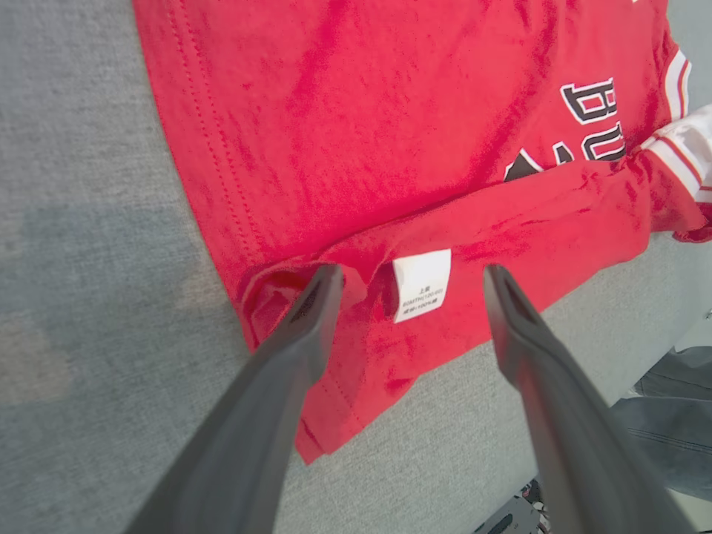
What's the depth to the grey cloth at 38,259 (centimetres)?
11.5 cm
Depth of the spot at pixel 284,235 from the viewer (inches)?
5.7 in
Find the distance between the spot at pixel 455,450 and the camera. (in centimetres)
20.3 cm
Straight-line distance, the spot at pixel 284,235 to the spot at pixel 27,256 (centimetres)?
7.6 cm
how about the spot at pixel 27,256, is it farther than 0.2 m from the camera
Nope
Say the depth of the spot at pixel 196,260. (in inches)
5.2 in
